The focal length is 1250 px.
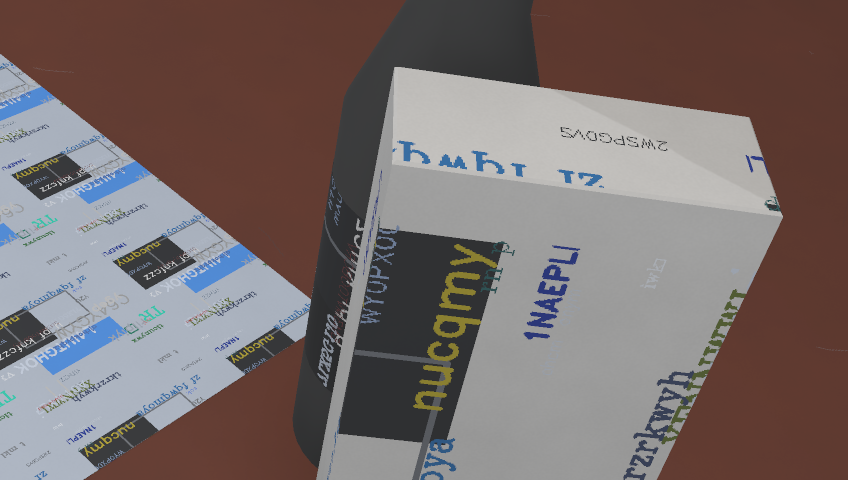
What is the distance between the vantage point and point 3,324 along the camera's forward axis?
455 millimetres

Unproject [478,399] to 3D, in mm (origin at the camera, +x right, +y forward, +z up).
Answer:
(15, 336, -43)

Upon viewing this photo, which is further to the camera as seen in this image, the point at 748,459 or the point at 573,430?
the point at 748,459

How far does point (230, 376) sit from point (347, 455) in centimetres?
11.5

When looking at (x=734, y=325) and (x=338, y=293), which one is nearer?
(x=338, y=293)

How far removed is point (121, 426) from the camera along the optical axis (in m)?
0.430

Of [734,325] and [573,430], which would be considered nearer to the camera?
[573,430]

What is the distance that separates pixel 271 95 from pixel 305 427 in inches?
8.28

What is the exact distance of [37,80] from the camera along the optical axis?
0.566 meters

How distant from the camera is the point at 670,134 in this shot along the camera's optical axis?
0.309 m

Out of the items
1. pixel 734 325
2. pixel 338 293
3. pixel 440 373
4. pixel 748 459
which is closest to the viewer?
pixel 440 373

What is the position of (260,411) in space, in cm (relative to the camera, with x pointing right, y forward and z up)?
(-5.9, 44.6, -6.1)

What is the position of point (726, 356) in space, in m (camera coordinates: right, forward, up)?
(0.124, 0.510, -0.048)

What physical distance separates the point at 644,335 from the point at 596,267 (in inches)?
1.10

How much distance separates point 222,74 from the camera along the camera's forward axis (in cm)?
59.4

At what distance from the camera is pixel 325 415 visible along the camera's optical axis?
41.4cm

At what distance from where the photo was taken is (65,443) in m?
0.421

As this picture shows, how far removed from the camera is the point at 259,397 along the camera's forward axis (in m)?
0.451

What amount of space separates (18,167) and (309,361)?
184 millimetres

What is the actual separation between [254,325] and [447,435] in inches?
5.92

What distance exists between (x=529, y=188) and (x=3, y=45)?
376 mm

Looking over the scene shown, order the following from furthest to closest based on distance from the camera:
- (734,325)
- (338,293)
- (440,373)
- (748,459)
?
(734,325) > (748,459) > (338,293) > (440,373)

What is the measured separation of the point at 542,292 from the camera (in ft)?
1.016
